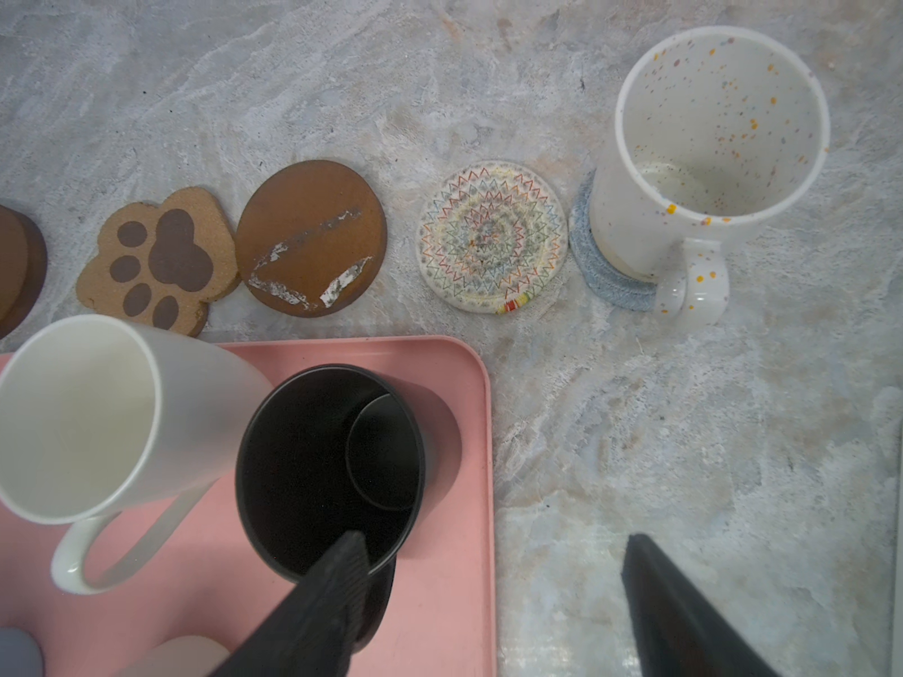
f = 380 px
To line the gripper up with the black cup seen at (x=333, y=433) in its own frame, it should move 10.2 cm to the left and 6.2 cm down.
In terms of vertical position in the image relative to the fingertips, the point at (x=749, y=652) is further down.
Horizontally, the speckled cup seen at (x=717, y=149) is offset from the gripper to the right.
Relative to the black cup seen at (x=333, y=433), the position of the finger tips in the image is lower.
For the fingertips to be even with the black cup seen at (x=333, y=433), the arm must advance 11.8 cm.
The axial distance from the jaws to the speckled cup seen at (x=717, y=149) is 19.0 cm.
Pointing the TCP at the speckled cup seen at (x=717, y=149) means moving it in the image up.
